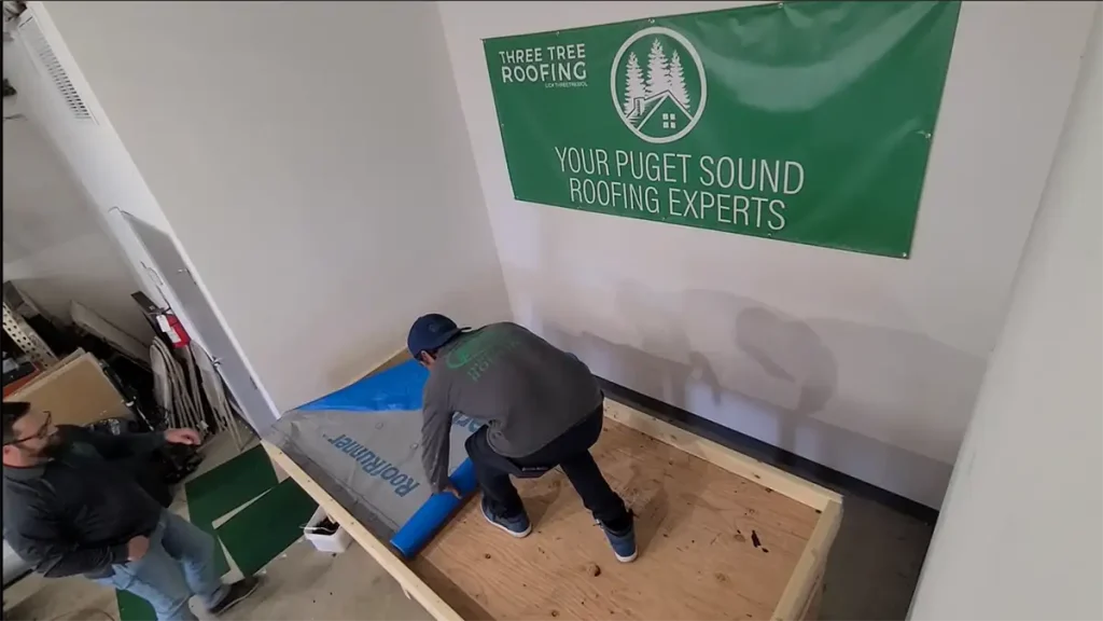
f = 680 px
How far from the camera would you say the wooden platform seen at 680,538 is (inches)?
The wooden platform seen at 680,538 sits about 104.4 in away.
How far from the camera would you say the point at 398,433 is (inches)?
The point at 398,433 sits about 132.4 in away.
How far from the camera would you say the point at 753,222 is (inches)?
The point at 753,222 sits about 102.8 in away.
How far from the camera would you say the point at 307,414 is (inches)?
The point at 307,414 sits about 128.6 in away.
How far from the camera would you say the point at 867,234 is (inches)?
The point at 867,234 sits about 92.4 in away.
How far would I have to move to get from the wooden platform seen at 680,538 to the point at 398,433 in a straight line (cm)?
The distance is about 146.9 cm.
